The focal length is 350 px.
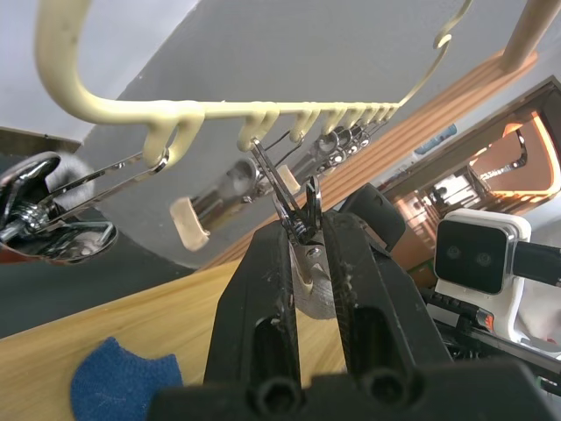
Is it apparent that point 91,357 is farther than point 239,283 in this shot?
Yes

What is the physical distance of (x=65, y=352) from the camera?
26.5 cm

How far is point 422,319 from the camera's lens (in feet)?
0.21

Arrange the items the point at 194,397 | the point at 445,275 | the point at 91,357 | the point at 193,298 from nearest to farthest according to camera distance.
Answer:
the point at 194,397
the point at 445,275
the point at 91,357
the point at 193,298

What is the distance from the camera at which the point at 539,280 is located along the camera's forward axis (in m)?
0.17

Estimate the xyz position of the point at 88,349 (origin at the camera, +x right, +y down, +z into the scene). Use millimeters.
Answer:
(-158, 113, 278)

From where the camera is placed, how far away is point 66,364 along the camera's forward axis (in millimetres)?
261

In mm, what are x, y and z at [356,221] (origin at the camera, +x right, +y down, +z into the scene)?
(20, 3, 92)

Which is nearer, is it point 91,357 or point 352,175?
point 91,357

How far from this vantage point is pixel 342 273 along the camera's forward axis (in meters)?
0.07

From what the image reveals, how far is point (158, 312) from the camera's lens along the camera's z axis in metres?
0.35

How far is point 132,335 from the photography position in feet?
1.03

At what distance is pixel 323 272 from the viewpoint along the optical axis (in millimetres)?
115

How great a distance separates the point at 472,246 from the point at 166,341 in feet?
0.95

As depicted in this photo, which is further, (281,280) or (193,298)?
(193,298)

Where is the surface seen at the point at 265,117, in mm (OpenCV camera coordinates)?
(-5, -26, 95)

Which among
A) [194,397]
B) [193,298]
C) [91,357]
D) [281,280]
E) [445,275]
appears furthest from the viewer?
[193,298]

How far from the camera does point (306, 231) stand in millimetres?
110

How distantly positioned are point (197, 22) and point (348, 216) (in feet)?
2.99

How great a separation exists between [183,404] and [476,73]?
0.51 meters

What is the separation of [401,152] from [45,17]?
463 millimetres

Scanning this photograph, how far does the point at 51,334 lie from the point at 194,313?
0.15 metres
